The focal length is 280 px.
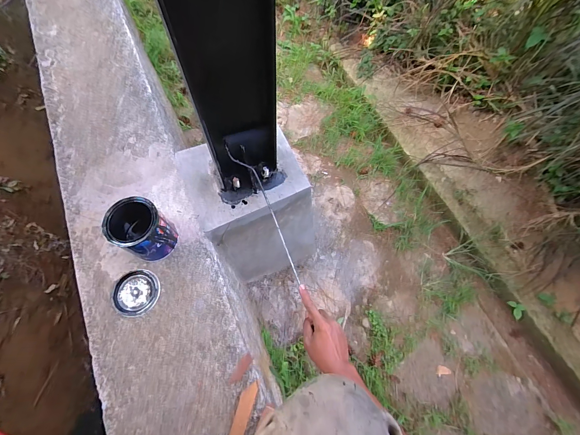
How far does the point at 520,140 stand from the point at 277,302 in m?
1.573

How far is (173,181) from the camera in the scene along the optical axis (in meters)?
0.752

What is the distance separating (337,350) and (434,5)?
5.878 feet

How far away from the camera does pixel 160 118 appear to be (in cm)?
85.7

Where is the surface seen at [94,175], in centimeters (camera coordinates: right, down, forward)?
(-52.7, -11.5, 75.6)

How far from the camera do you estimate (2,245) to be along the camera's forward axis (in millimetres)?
1360

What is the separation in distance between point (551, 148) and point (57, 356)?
2489mm

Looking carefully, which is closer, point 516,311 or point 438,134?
point 516,311

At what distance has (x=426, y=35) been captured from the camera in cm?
155.3

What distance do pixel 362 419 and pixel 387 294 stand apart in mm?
1087

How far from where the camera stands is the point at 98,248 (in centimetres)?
67.9

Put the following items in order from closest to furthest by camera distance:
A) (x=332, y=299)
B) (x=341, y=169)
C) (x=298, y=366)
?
(x=298, y=366), (x=332, y=299), (x=341, y=169)

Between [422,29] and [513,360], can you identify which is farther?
[422,29]

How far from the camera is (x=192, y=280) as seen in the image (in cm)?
65.5

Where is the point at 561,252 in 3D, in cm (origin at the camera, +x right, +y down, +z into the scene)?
(127.4, 16.5, 131.5)

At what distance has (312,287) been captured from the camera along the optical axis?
1.250m

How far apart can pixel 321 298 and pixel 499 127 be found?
1365 millimetres

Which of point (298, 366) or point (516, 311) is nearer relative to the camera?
point (298, 366)

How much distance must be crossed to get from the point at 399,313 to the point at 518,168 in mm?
1046

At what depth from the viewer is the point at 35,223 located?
4.769 feet

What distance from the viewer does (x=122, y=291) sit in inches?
24.95

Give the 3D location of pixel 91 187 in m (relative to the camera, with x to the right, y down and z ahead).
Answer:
(-0.526, -0.079, 0.742)

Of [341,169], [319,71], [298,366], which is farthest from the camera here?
[319,71]
